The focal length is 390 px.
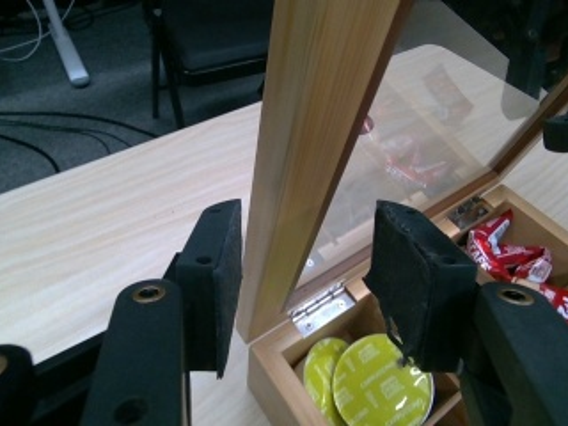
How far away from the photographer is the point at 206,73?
92.5cm

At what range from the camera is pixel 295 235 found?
0.139m

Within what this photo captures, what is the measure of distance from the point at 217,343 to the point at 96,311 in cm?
24.6

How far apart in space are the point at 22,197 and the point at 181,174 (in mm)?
144

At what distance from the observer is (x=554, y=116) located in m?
0.226

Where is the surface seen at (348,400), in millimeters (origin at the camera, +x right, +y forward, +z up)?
(35, 207, -101)

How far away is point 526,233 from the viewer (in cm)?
28.2

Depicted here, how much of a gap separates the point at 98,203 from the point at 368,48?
32.1 centimetres

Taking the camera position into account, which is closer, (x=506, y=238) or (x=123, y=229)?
(x=506, y=238)

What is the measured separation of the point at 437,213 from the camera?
0.263m

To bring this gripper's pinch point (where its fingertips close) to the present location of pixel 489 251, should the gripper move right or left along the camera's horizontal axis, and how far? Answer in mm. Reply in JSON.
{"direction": "right", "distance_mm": 127}

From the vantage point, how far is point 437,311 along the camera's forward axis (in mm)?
76

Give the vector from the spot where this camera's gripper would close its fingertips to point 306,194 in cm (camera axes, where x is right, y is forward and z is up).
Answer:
(-0.1, 0.8, 1.3)

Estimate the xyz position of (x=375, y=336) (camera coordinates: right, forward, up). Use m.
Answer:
(0.052, 0.220, -0.070)

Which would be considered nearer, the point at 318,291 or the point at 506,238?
the point at 318,291

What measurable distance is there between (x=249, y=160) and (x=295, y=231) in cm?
26.9

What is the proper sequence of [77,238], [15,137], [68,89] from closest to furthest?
1. [77,238]
2. [15,137]
3. [68,89]

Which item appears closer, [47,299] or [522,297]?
[522,297]

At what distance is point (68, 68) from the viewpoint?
1.500 meters

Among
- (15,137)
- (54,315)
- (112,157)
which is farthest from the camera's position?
(15,137)

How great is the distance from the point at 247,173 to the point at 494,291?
32.9 cm

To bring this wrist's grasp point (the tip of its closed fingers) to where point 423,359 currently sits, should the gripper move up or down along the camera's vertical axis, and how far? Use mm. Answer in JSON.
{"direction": "down", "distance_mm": 22}

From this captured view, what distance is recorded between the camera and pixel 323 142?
0.106m

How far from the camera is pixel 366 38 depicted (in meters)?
0.085

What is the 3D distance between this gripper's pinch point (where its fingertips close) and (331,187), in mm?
21

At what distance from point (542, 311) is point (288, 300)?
13.5 cm

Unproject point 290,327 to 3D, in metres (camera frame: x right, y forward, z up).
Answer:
(0.003, 0.210, -0.062)
